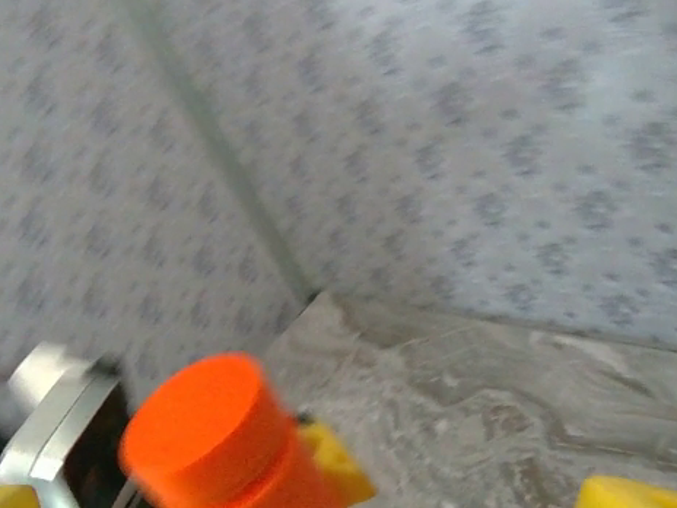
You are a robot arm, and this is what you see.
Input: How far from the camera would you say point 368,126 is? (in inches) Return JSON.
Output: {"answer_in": 27}
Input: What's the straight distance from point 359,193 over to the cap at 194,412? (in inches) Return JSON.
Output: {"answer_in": 25}
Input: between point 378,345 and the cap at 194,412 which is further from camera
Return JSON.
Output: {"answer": "point 378,345"}
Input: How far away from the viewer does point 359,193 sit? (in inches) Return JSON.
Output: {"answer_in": 31}
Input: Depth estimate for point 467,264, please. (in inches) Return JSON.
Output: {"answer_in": 29}
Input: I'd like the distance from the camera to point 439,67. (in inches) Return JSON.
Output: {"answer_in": 23}
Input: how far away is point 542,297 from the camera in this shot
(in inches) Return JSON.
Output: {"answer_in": 27}
